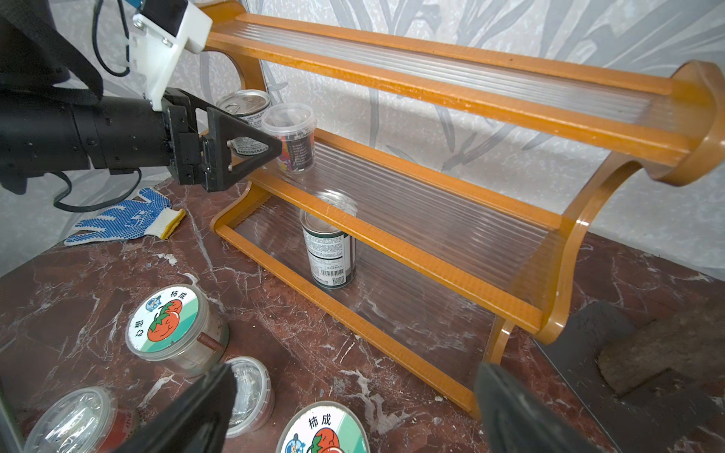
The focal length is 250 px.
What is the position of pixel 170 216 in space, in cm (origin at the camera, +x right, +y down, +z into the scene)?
(-37.3, -2.3, 51.7)

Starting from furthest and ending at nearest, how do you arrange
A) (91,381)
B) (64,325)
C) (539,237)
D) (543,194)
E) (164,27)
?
(543,194) > (64,325) > (91,381) > (539,237) > (164,27)

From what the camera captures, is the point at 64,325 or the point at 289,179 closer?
the point at 289,179

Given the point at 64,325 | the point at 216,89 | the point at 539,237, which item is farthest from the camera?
the point at 216,89

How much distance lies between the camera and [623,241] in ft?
1.607

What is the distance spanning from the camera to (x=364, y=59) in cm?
24.5

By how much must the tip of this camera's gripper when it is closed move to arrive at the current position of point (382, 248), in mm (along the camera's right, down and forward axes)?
(28, -31, 171)

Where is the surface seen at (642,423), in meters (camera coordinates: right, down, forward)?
(0.334, 0.211, 0.294)

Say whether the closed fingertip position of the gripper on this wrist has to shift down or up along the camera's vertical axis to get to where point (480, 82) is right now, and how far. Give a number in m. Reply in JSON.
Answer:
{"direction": "up", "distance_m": 0.160}

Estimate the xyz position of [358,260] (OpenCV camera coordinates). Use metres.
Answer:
(0.007, 0.052, 0.446)

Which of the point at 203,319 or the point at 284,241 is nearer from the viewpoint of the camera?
the point at 203,319

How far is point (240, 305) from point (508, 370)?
0.393 meters

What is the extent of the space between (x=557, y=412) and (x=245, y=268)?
1.562 ft

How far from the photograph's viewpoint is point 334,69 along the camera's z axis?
0.727ft

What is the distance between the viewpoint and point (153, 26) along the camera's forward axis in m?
0.204

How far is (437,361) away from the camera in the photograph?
13.45 inches

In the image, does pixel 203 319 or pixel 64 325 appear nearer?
pixel 203 319

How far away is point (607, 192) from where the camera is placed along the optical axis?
0.729 feet

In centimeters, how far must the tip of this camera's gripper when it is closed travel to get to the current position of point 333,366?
27.8

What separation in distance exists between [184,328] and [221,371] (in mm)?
261

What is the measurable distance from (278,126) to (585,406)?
494 millimetres

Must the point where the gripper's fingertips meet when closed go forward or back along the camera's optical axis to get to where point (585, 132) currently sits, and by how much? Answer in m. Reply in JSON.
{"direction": "forward", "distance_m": 0.055}

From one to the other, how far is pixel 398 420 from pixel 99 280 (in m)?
0.527

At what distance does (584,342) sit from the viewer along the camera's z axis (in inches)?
13.84

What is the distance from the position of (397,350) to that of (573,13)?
50.8 cm

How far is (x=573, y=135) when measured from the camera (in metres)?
0.154

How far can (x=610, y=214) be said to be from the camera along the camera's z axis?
0.481m
